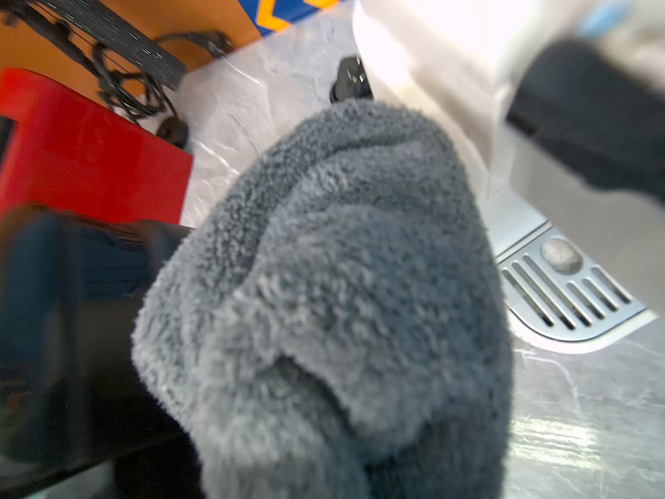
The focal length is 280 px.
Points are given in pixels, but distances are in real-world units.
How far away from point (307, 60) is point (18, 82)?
32.2cm

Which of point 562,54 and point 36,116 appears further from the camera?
point 36,116

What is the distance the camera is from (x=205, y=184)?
422 millimetres

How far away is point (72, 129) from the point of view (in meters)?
0.300

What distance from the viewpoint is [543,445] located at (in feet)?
0.720

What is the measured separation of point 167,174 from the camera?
40.1 cm

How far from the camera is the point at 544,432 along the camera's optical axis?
220 mm

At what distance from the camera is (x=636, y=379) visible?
8.14 inches

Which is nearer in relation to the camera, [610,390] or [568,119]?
[568,119]

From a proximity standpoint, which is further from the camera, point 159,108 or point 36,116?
point 159,108

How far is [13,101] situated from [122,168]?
10.4cm

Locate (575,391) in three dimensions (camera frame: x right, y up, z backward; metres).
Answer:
(0.183, -0.100, -0.218)

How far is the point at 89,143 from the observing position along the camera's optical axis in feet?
1.028

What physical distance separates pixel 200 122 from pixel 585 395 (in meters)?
0.560

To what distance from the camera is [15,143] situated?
10.49 inches

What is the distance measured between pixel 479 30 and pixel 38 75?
0.423 meters

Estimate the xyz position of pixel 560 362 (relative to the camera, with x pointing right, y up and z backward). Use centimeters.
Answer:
(17.7, -8.2, -22.4)
